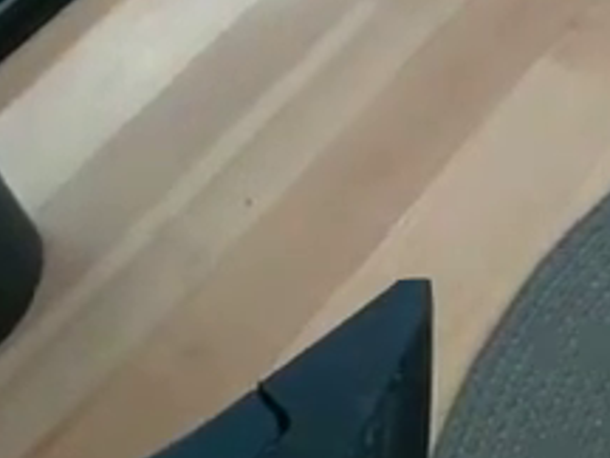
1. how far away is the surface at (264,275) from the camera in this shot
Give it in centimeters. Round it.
About 33 cm from the camera.
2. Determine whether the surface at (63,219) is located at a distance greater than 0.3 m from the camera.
yes
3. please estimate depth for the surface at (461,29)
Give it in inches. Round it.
The depth is 14 in.
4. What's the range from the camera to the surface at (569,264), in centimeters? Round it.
Looks like 28 cm.
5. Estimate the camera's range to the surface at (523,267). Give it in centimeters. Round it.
Depth: 29 cm.
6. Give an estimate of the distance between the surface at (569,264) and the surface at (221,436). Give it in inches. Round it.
~9 in
